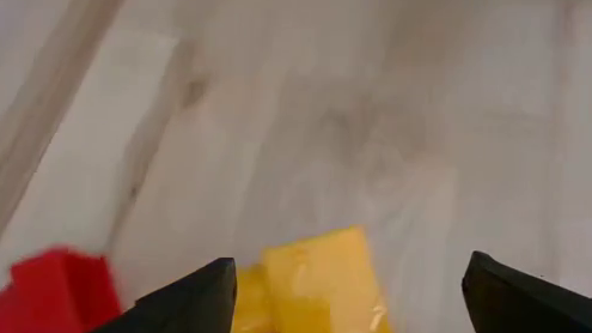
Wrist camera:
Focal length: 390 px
left/right distance from the fingertips to the red block at (56, 301)
I need it in centimetres. Answer in JSON. Count right as positive.
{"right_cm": -9.7}
fingertips to the red block at (56, 301), forward component along the gripper's pointing direction only (centimetres)? Answer in JSON.
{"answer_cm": 1.5}
To point directly at the red block at (56, 301), which way does the arm need to shift in the wrist camera view, upward or downward? Answer in JSON.
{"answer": "down"}
